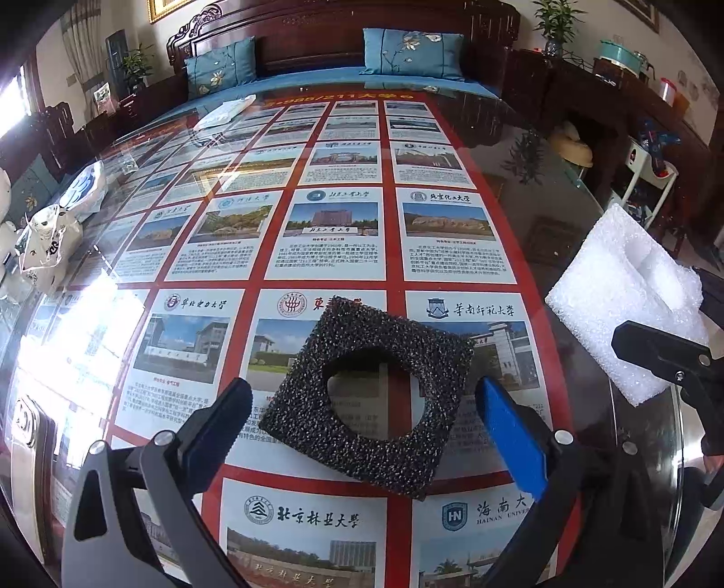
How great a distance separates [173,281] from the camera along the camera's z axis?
0.162m

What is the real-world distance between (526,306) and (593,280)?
58 mm

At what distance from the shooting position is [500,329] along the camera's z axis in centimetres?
13.7

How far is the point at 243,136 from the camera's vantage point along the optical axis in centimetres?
31.5

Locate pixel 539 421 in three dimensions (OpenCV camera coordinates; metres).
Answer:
(0.058, 0.039, 0.072)

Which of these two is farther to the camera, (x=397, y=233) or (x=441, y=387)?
(x=397, y=233)

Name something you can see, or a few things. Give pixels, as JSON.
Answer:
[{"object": "block", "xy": [629, 298]}]

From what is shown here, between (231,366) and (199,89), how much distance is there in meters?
1.882

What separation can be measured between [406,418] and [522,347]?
0.074 m

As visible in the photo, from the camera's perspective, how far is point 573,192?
0.231 meters

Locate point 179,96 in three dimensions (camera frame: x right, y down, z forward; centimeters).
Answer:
(-113.2, -127.4, 106.9)

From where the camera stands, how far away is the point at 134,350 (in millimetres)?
131

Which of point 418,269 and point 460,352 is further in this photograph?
point 418,269

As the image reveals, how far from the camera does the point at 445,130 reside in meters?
0.301

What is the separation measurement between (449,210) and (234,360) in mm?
177

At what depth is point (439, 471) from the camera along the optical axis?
0.324ft

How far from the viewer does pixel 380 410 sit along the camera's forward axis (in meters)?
0.116

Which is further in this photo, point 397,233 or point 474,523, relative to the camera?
point 397,233
